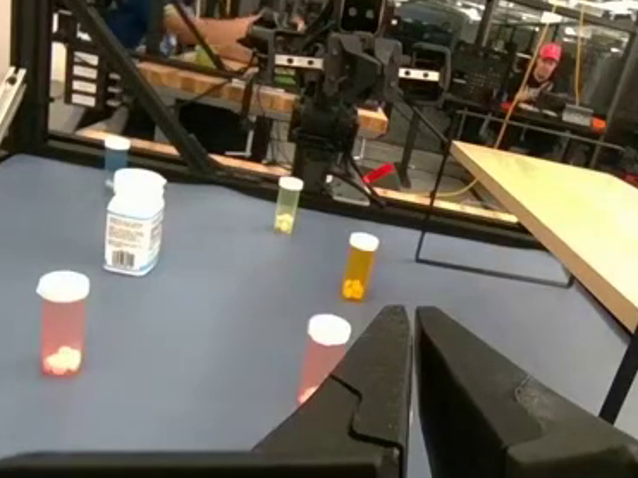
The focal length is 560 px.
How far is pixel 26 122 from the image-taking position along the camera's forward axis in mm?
740

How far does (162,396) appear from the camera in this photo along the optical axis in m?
0.36

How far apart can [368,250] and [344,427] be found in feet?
1.49

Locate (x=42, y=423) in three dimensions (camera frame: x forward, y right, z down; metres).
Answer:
(0.324, -0.152, 0.102)

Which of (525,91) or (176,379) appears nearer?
(176,379)

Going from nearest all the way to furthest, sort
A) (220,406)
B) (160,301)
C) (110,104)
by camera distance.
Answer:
1. (220,406)
2. (160,301)
3. (110,104)

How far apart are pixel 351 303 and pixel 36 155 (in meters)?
0.48

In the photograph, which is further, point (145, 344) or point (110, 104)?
point (110, 104)

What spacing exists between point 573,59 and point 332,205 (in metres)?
3.96

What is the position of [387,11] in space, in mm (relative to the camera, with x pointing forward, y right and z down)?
(570, 71, -233)

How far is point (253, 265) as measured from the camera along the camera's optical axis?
56.9 cm

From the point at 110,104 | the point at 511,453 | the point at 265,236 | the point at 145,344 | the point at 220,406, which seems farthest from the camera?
the point at 110,104

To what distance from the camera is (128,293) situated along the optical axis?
18.68 inches

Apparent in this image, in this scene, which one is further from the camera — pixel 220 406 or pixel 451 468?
pixel 220 406

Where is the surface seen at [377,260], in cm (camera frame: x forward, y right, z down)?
(64.2, 6.8, 2.5)

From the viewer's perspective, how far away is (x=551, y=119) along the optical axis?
13.449 feet

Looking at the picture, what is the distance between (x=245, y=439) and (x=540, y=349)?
11.95 inches

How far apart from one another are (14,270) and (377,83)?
0.35m

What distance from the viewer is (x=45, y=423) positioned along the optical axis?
1.062ft

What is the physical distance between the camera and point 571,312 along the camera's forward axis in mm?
606

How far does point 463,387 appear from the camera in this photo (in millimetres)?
72

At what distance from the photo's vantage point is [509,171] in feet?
1.66

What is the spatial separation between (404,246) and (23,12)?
0.54 metres
